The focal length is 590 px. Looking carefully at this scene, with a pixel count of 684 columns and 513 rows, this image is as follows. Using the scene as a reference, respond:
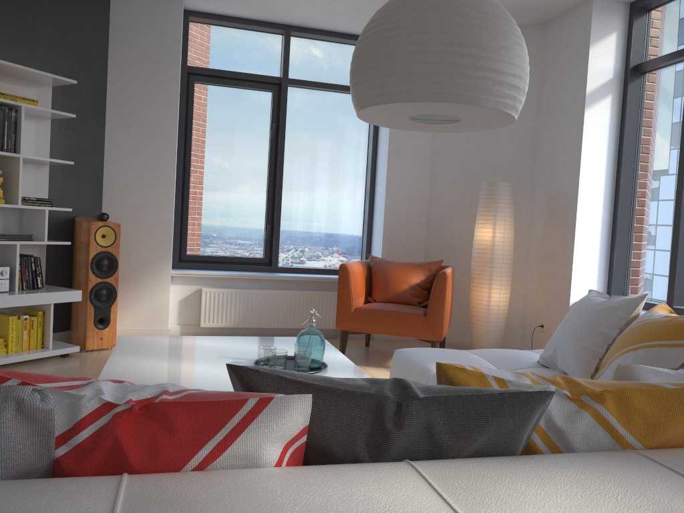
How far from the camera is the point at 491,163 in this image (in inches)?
217

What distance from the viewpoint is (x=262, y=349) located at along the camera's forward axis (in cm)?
257

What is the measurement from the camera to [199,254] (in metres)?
5.74

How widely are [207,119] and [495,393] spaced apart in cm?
519

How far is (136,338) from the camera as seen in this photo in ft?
9.95

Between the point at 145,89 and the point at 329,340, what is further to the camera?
the point at 329,340

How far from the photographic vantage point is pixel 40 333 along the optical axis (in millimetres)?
4263

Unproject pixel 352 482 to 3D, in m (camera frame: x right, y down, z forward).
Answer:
(0.01, 0.31, 0.80)

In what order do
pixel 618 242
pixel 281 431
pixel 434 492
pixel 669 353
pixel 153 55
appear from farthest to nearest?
pixel 153 55 > pixel 618 242 > pixel 669 353 > pixel 281 431 > pixel 434 492

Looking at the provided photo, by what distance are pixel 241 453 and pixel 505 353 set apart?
8.65 ft

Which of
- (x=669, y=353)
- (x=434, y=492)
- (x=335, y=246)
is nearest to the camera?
(x=434, y=492)

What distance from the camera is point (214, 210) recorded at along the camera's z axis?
5756 millimetres

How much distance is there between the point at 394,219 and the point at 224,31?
243 centimetres

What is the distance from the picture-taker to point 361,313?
15.4 feet

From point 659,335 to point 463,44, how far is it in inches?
56.9

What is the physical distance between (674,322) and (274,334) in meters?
3.87

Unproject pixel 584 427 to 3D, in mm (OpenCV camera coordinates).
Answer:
(436, 309, 1067)

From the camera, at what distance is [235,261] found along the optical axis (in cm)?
579

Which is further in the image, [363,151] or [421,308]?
[363,151]

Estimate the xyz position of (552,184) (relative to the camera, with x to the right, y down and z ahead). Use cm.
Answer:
(179, -62, 504)

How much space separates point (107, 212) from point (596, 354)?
4042mm

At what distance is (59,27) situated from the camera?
15.1ft

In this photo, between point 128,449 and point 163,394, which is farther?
point 163,394
